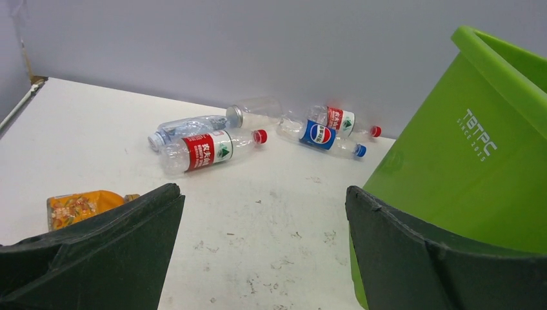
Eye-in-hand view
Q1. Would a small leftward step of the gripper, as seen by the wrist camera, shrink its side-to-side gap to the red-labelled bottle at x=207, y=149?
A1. yes

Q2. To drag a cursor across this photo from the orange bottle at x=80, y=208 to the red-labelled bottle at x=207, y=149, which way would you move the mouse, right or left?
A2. right

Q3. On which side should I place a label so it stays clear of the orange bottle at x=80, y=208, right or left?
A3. right

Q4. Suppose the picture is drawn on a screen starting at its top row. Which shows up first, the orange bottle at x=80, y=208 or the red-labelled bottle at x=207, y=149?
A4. the red-labelled bottle

